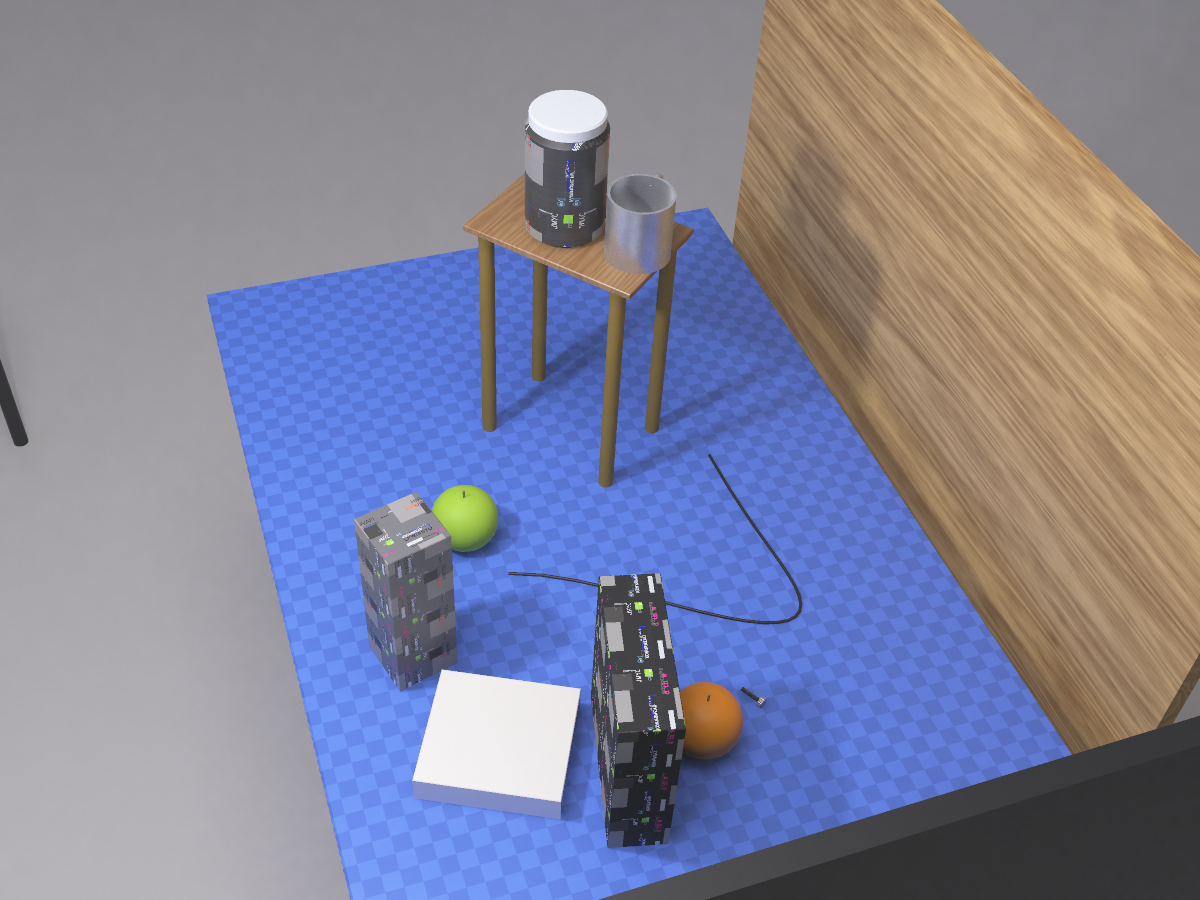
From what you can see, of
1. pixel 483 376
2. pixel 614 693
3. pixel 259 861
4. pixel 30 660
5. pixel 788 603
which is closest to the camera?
pixel 614 693

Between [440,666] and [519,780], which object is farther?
[440,666]

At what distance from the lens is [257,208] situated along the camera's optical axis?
3.351 m

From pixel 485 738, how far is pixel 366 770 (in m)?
0.125

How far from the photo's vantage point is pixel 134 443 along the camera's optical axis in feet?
9.150

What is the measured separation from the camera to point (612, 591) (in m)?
1.334

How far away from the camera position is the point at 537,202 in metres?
1.489

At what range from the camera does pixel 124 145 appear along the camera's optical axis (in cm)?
351.1

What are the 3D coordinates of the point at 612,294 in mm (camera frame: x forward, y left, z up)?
(1494, -13, 165)

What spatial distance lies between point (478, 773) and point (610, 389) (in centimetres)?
45.8

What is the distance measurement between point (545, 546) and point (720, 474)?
0.243m

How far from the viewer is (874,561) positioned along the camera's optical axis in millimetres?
1639

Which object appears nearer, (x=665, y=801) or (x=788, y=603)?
(x=665, y=801)

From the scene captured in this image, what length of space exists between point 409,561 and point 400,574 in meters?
0.017

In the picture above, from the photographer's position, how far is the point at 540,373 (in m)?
1.822

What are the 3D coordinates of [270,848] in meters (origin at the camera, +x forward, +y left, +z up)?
(2.188, 0.513, -0.620)

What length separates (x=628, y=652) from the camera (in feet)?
4.214
